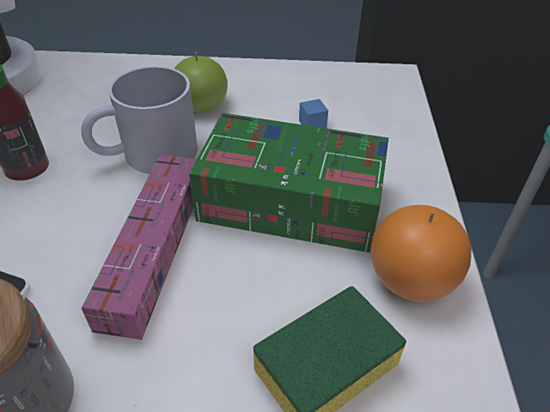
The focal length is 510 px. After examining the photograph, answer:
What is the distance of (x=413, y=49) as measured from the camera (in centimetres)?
118.6

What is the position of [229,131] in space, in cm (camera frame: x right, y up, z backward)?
(-4.4, 7.3, -50.1)

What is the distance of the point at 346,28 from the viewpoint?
232.0 cm

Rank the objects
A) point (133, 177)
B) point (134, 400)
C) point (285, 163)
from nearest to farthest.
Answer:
point (134, 400) → point (285, 163) → point (133, 177)

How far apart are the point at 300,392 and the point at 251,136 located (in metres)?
0.250

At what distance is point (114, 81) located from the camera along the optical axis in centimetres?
52.6

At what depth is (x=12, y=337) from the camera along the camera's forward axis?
295 millimetres

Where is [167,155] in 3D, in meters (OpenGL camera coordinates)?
(-0.108, 0.050, -0.516)

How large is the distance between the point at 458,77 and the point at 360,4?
56.77 inches

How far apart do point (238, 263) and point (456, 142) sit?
1.067 metres

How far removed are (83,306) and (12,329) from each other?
90 millimetres

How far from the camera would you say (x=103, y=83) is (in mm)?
676

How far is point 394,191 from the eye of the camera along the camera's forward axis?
53.5 cm

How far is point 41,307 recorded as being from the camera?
0.430 meters

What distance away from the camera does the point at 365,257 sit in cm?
47.2

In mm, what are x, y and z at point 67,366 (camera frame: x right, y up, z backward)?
(-149, -115, -371)

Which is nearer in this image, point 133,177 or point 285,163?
point 285,163

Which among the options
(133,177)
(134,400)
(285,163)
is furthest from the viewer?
(133,177)

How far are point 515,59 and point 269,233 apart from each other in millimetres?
978

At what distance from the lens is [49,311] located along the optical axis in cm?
42.8

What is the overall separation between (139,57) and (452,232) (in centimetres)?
51.9

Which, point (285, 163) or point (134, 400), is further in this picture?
point (285, 163)

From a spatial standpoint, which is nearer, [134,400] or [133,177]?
[134,400]
